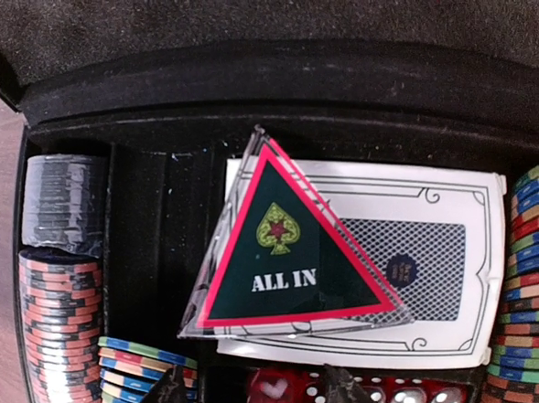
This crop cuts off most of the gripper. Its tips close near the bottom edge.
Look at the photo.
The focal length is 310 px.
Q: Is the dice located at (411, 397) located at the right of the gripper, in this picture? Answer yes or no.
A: Yes.
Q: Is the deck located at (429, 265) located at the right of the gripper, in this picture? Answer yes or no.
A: Yes.
